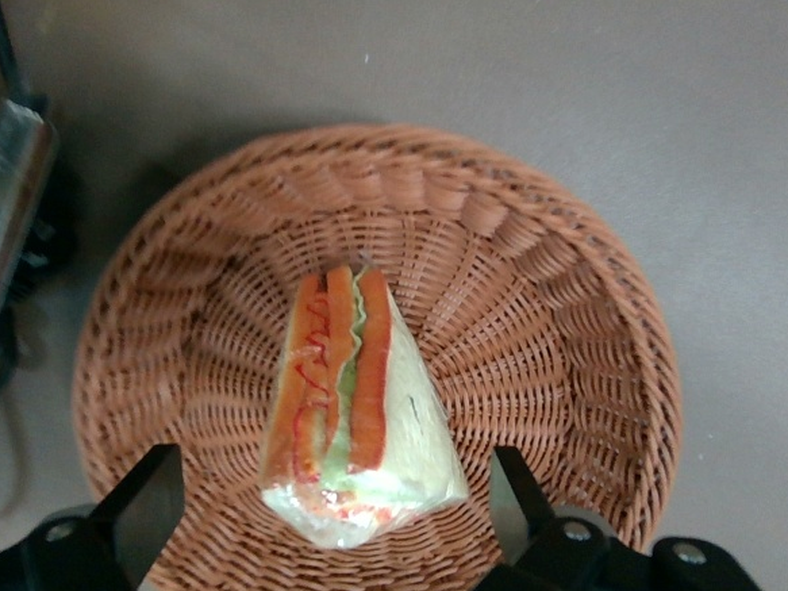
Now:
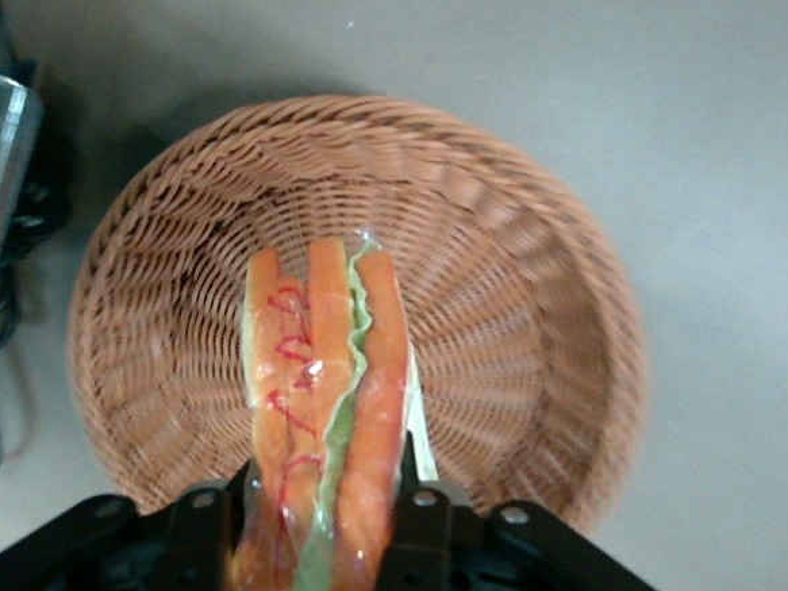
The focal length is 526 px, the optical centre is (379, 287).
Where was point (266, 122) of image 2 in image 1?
[290, 152]
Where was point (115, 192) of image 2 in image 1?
[126, 228]
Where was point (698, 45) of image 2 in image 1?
[704, 74]
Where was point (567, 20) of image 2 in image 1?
[578, 53]
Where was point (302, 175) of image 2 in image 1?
[319, 207]
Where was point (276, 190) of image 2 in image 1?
[292, 223]
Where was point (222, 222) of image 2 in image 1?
[236, 257]
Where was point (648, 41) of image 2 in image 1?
[657, 71]
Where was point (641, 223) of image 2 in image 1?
[658, 248]
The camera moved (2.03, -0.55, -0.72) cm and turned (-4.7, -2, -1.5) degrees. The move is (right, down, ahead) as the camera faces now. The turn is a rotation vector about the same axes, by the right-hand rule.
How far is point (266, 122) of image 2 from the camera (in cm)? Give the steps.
Same point in image 1: (290, 152)
Lens distortion: small
With the camera's turn undone = (290, 152) rotated by (4.7, 2, 1.5) degrees = (311, 104)
Shift in x = 311 - 266 = 45 px
Pixels from centre = 311 - 379 = -68 px
Depth = (focal length × move right - pixels from centre × move ahead) / shift = (526 × 2.03 - (-68) × (-0.72)) / 45 = (1067.78 - 48.96) / 45 = 1018.82 / 45 = 22.6 cm
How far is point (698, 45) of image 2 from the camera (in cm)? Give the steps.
Same point in image 1: (704, 74)
Lens distortion: small
With the camera's turn undone = (704, 74) rotated by (4.7, 2, 1.5) degrees = (749, 26)
Shift in x = 749 - 698 = 51 px
Pixels from centre = 749 - 379 = 370 px
Depth = (focal length × move right - pixels from centre × move ahead) / shift = (526 × 2.03 - 370 × (-0.72)) / 51 = (1067.78 - (-266.4)) / 51 = 1334.18 / 51 = 26.2 cm
